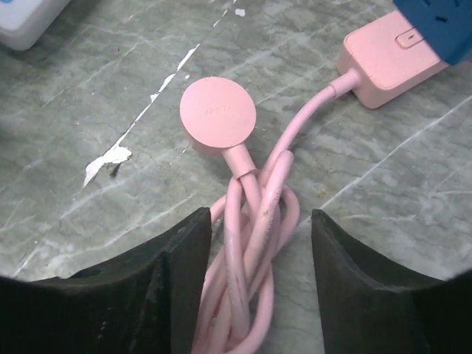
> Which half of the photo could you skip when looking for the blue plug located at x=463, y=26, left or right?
left
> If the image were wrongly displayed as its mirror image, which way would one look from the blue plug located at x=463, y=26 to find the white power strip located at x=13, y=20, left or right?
right
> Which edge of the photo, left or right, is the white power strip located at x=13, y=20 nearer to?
left
